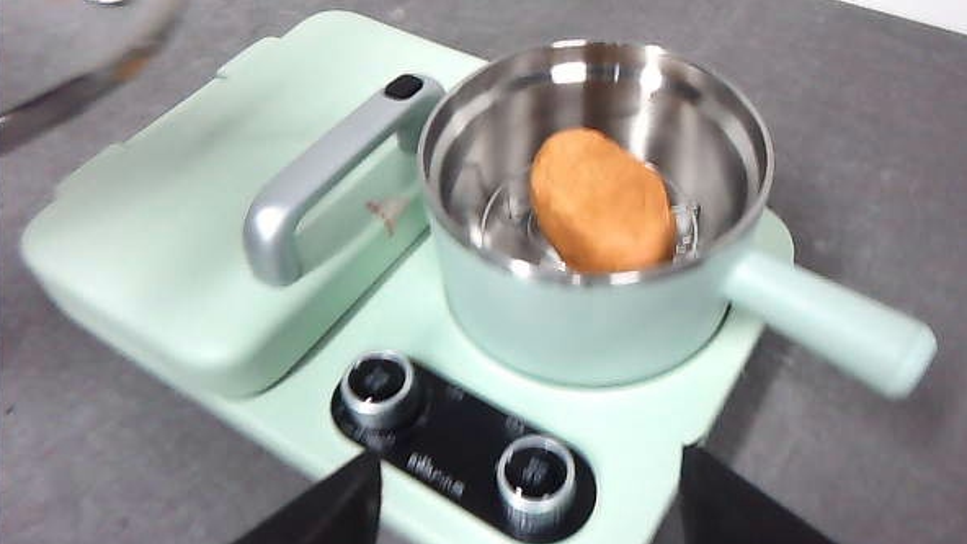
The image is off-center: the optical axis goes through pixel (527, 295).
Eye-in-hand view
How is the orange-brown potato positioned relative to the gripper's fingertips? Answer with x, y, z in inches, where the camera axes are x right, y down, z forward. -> (1.2, -2.7, 7.6)
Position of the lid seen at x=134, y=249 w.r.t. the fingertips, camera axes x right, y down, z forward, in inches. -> (-7.8, -2.1, 9.7)
